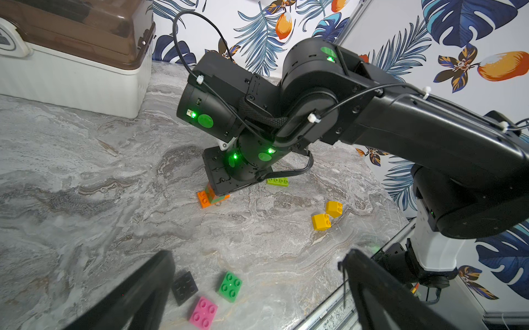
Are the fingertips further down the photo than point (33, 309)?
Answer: no
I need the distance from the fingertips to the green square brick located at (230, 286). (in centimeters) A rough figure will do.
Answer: 27 cm
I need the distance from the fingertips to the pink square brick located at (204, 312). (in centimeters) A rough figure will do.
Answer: 27 cm
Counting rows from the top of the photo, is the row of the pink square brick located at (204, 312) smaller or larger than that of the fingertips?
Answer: larger
